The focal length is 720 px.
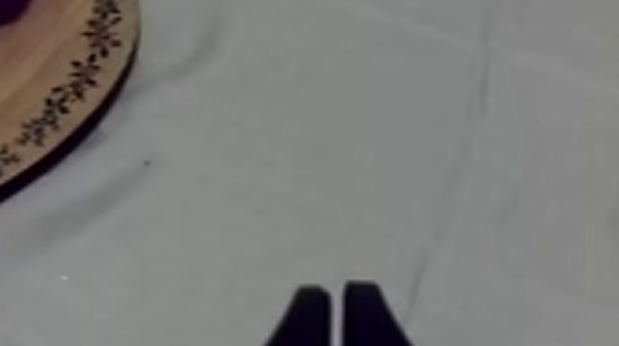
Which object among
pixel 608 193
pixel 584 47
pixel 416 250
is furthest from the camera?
pixel 584 47

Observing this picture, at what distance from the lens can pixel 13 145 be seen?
316mm

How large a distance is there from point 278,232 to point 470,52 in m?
0.186

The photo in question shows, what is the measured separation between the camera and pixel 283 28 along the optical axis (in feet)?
1.366

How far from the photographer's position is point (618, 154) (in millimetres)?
393

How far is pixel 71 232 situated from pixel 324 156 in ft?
0.421

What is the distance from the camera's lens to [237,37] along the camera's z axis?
15.97 inches

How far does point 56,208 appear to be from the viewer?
0.307 meters

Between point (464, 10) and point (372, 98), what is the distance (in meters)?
0.122

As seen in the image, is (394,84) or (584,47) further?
(584,47)

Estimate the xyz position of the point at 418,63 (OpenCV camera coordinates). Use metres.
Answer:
(0.064, -0.064, 0.417)

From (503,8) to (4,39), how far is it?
12.70 inches

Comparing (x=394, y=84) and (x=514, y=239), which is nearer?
(x=514, y=239)

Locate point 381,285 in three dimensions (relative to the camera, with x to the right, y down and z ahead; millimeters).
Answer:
(31, 50, 314)

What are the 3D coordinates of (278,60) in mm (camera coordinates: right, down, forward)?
(-18, -63, 398)

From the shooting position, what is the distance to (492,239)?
1.112 ft

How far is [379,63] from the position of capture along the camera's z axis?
41.1 cm

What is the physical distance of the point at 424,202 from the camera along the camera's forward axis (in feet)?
1.138

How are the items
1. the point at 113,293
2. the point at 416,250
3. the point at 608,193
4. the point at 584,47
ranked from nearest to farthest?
the point at 113,293 → the point at 416,250 → the point at 608,193 → the point at 584,47

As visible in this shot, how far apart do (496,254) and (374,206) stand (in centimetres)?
6.3

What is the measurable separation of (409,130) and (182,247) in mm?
140

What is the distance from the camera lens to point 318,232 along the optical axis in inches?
12.79

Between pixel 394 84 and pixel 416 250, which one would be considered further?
pixel 394 84
